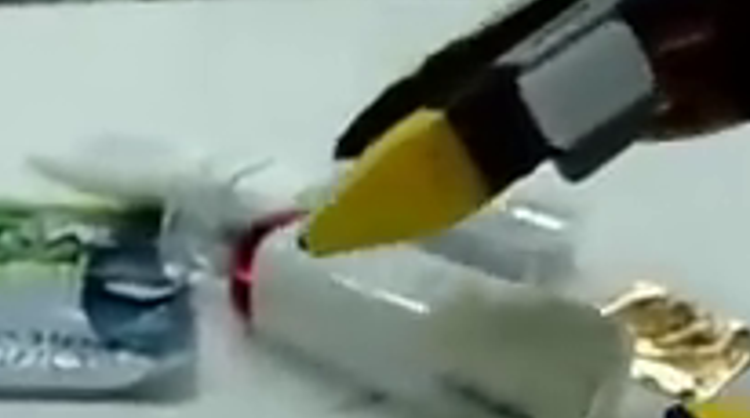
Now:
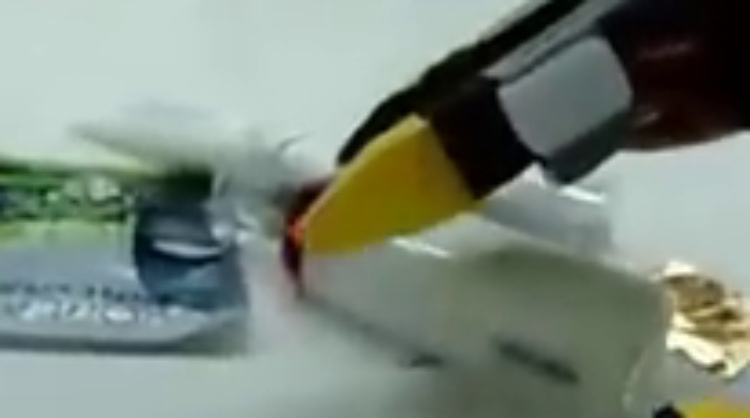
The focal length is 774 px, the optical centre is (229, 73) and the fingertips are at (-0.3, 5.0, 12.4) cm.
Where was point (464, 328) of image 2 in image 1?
[415, 368]
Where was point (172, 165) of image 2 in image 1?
[126, 200]
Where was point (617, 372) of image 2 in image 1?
[574, 409]
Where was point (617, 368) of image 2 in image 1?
[573, 406]
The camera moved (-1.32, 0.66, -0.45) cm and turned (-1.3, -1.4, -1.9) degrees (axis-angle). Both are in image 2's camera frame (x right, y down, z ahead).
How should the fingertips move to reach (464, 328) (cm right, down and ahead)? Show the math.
Same point in image 1: (415, 368)
Lens distortion: too large to triangulate
Estimated depth ≈ 20.9 cm
Right of the camera ≈ 6.8 cm
Down from the camera ≈ 7.4 cm
From the fingertips = (right, down, depth) - fingertips = (6.8, 7.4, 20.9) - (-0.3, 5.0, 12.4) = (7.1, 2.4, 8.5) cm
Would the fingertips close on that exact spot? no
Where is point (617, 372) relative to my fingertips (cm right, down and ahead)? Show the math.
Same point in image 1: (574, 409)
Lens distortion: too large to triangulate
Estimated depth ≈ 17.8 cm
Right of the camera ≈ 10.4 cm
Down from the camera ≈ 8.1 cm
From the fingertips = (right, down, depth) - fingertips = (10.4, 8.1, 17.8) - (-0.3, 5.0, 12.4) = (10.7, 3.1, 5.4) cm
Would the fingertips close on that exact spot? no
